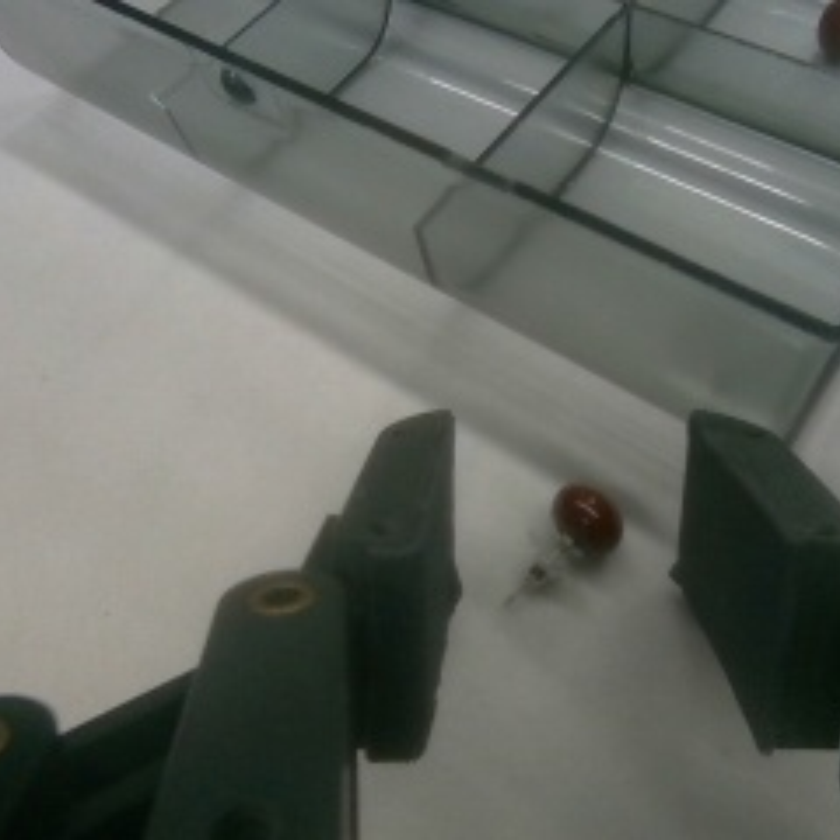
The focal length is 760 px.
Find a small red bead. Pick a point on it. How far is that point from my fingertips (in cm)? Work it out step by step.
Where the fingertips would meet: at (562, 478), depth ≈ 11.2 cm
Small red bead: at (582, 512), depth ≈ 11.3 cm
Ahead = object depth - fingertip depth = 11.3 - 11.2 = 0.1 cm
Right of the fingertips ≈ 0.3 cm
Down from the fingertips ≈ 0.5 cm
Total distance = sqrt(ahead^2 + right^2 + down^2) = sqrt(0.1^2 + 0.3^2 + 0.5^2) = 0.6 cm
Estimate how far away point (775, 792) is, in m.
0.100
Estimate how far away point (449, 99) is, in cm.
16.1
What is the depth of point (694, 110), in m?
0.147
